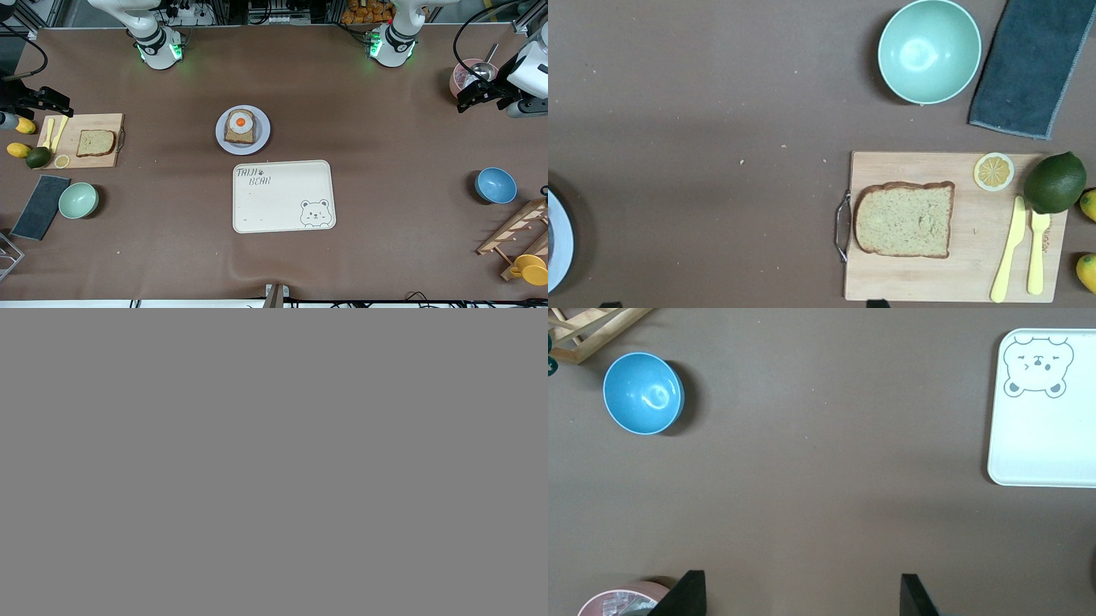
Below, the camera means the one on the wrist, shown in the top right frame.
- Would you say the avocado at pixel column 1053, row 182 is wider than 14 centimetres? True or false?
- false
